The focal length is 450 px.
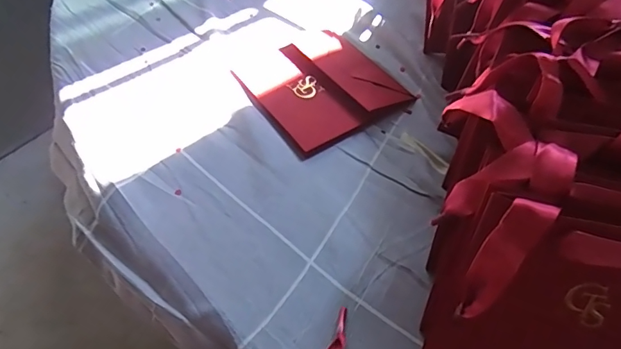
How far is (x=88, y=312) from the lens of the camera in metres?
1.220

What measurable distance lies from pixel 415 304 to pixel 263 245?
0.121 meters

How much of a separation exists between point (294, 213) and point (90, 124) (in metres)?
0.215

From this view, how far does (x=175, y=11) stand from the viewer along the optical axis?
53.1 centimetres

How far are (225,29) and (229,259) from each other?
0.965 ft

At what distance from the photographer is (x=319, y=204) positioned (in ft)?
1.235

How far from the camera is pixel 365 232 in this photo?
361mm

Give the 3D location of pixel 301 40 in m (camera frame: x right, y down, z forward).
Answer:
(-0.010, -0.149, 0.497)

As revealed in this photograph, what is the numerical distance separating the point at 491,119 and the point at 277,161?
0.196 meters

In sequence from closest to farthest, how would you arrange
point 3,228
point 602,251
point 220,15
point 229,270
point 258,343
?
1. point 602,251
2. point 258,343
3. point 229,270
4. point 220,15
5. point 3,228

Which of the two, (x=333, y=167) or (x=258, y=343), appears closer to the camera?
(x=258, y=343)

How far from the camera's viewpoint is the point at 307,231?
1.176 feet

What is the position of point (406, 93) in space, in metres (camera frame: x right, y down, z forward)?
(0.097, -0.082, 0.455)

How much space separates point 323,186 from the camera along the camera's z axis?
0.387m

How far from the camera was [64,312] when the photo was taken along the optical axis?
122.7 cm

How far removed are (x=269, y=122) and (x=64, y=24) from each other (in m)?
0.283

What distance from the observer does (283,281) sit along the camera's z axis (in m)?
0.330

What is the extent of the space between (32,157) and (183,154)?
1479 mm

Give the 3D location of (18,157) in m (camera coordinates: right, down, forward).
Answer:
(-1.011, -0.059, 1.548)

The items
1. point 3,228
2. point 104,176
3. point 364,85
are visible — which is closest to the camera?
point 104,176

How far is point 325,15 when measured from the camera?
54.4 cm

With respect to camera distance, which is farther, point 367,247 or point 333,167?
point 333,167

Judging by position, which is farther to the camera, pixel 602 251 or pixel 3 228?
pixel 3 228
